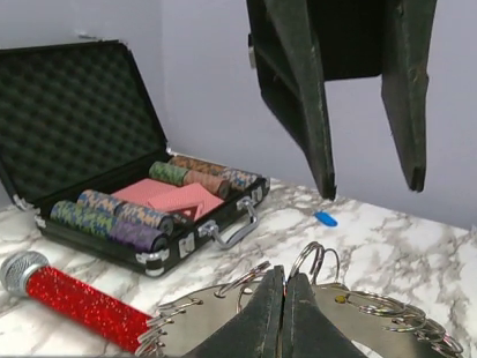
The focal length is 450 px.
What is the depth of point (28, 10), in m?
0.651
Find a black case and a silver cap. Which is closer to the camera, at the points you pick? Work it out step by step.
Black case: at (61, 114), depth ~ 67.0 cm
Silver cap: at (15, 273), depth ~ 48.0 cm
Depths: 48.0 < 67.0
Answer: silver cap
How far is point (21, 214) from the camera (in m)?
0.670
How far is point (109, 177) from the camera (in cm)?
72.3
